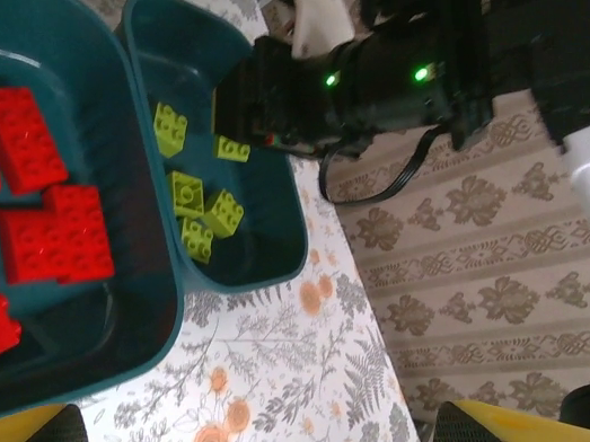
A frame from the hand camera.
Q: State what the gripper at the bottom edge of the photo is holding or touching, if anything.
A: The gripper at the bottom edge doesn't appear to be holding anything.
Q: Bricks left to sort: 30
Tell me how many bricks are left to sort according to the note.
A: 30 bricks
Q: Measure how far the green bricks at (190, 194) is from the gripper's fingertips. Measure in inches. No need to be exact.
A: 12 inches
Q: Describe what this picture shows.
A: Two dark teal bins, one with red toy bricks and one with smaller yellow-green ones, sit on a white floral-patterned surface, with a black robotic arm showing green lights reaching over them beside a patterned beige fabric.
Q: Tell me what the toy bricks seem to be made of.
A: The toy bricks seem to be made of hard, shiny plastic.
